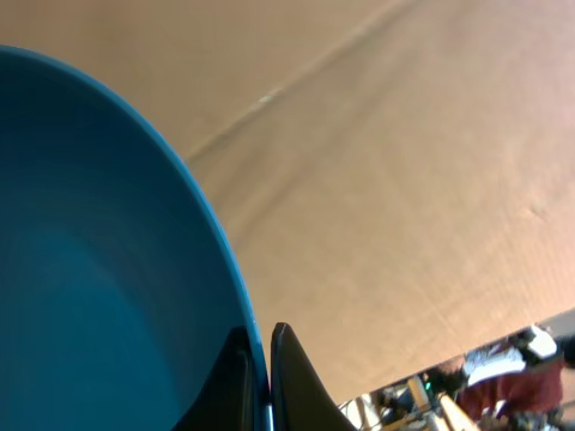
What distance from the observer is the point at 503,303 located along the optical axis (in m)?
0.403

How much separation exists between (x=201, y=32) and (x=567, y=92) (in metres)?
0.225

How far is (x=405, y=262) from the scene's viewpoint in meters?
0.339

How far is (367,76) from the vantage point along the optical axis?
8.79 inches

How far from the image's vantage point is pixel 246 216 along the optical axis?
0.914 feet

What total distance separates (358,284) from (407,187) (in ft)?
0.351

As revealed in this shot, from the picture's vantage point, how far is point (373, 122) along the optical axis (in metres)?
0.244

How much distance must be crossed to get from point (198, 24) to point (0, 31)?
0.317 feet

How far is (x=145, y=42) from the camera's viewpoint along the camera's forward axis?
0.193 m

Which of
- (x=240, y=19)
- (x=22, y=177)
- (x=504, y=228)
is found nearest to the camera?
(x=22, y=177)

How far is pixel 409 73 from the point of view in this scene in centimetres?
22.6

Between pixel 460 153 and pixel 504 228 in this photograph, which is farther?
pixel 504 228

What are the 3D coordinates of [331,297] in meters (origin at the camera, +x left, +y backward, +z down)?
(-0.039, -0.357, 0.075)

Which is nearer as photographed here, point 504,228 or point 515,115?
point 515,115

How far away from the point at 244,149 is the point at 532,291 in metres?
0.328

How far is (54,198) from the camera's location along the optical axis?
144 millimetres

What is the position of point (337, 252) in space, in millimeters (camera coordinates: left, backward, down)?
(-40, -318, 30)

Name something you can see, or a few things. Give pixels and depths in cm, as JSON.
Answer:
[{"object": "dark blue plate", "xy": [28, 241], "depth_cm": 14.8}]
